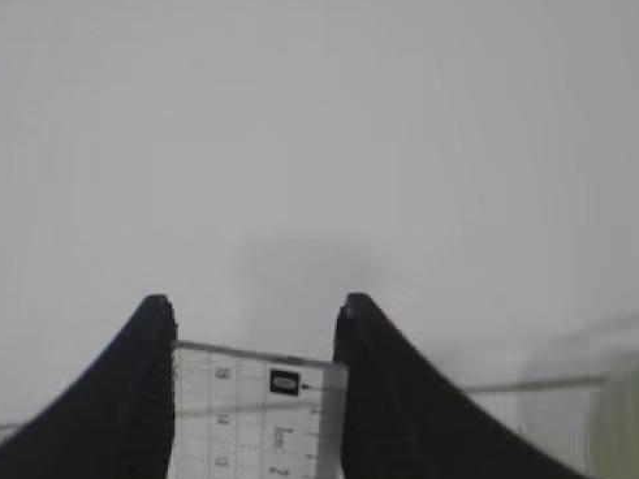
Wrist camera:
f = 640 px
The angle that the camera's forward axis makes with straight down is 35 deg.
